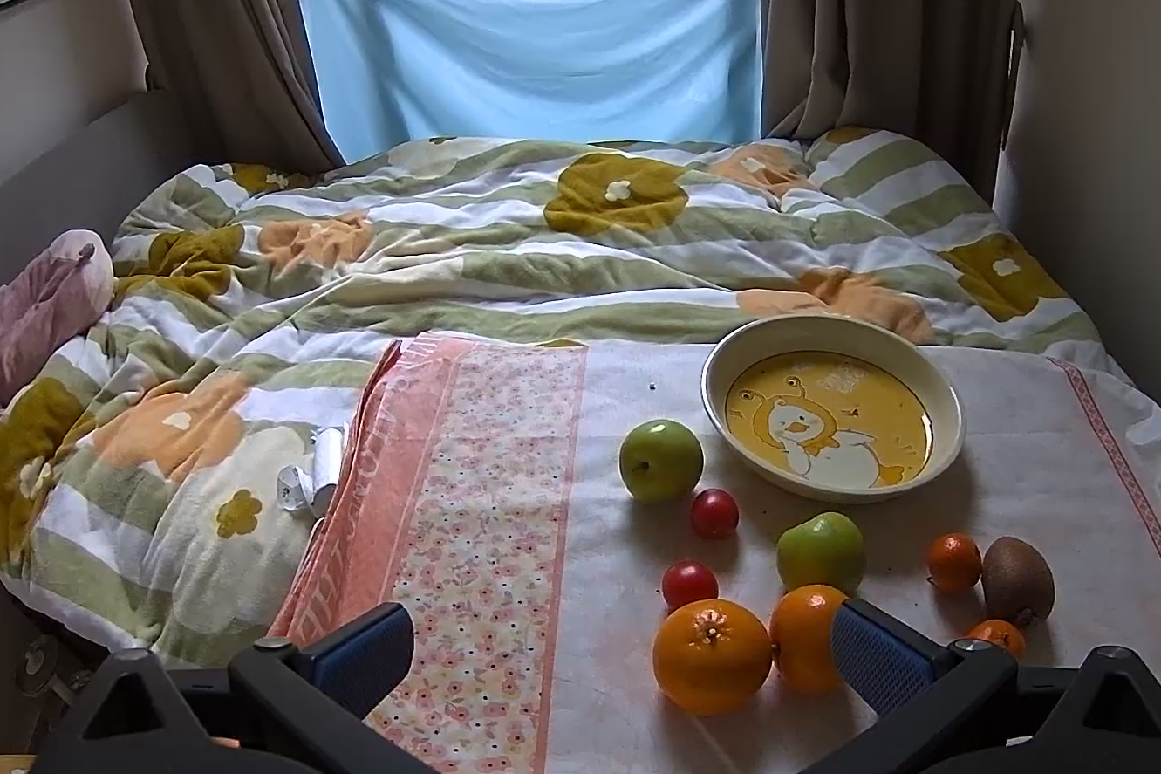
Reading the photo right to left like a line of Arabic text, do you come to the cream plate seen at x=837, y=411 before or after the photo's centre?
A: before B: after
A
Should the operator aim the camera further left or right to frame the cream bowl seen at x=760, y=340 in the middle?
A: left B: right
B
